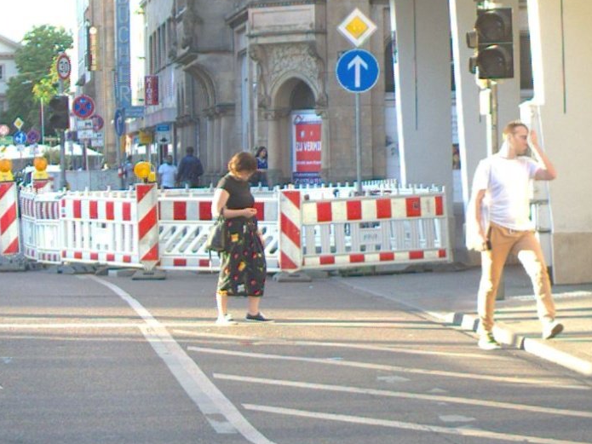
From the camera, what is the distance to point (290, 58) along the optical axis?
6948 cm

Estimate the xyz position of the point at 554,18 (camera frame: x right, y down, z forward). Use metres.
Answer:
(2.95, -2.31, 33.35)

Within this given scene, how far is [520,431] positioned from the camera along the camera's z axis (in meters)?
17.4

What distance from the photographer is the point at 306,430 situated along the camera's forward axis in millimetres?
17213

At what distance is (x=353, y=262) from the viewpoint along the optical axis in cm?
3791

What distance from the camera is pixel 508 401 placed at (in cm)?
1943

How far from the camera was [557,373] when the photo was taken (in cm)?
2197

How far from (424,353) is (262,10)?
51.8 metres

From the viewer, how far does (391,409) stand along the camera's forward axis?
18695 millimetres

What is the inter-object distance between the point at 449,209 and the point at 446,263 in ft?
2.40

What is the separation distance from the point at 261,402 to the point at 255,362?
321cm

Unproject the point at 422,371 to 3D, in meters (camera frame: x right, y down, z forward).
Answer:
(0.95, 1.12, 21.96)

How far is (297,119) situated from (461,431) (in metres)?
52.4

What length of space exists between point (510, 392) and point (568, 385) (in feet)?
2.50

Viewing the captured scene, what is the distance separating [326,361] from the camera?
899 inches

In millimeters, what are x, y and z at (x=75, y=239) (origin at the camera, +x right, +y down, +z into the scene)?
(-3156, 245, 41757)

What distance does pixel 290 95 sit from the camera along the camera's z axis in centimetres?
6955

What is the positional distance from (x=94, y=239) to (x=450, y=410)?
22079 mm
